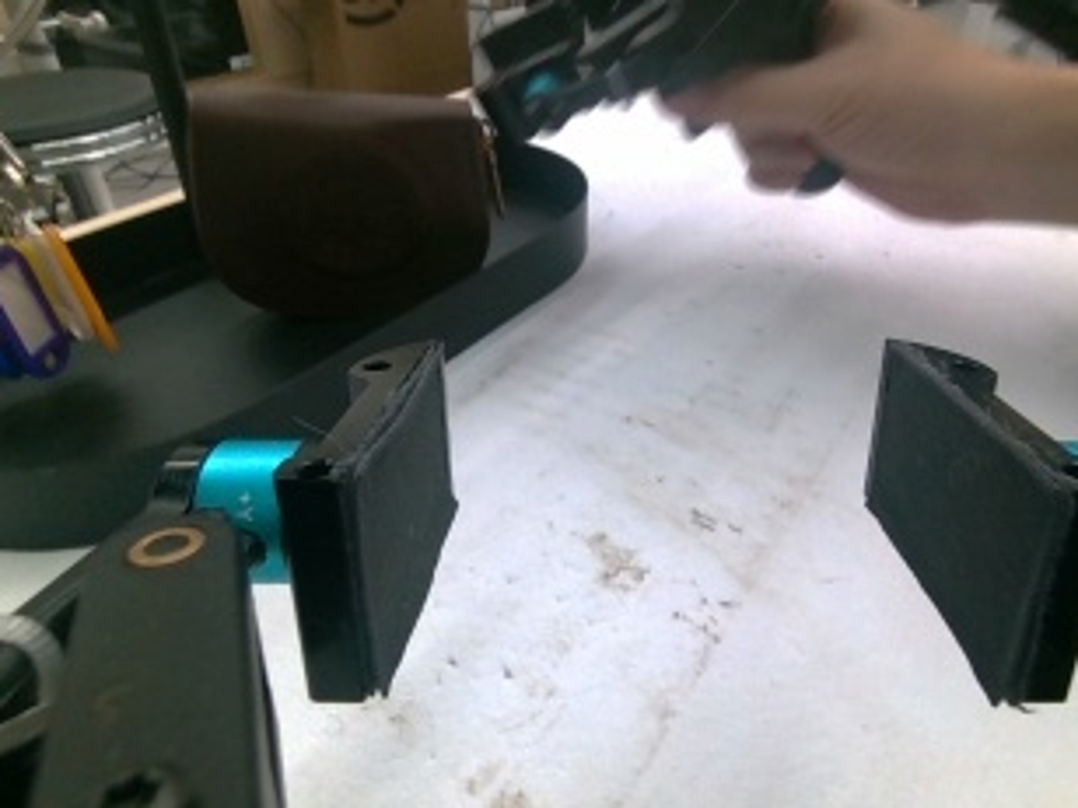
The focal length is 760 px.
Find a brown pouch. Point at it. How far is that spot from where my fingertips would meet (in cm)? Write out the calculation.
Where the fingertips would meet: at (665, 429), depth ≈ 11.2 cm
Brown pouch: at (341, 176), depth ≈ 26.9 cm
Ahead = object depth - fingertip depth = 26.9 - 11.2 = 15.7 cm
Right of the fingertips ≈ -10.0 cm
Down from the fingertips ≈ -8.1 cm
Total distance = sqrt(ahead^2 + right^2 + down^2) = sqrt(15.7^2 + (-10.0)^2 + (-8.1)^2) = 20.3 cm
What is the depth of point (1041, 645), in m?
0.076
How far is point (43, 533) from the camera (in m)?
0.208
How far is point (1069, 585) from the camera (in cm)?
7.4
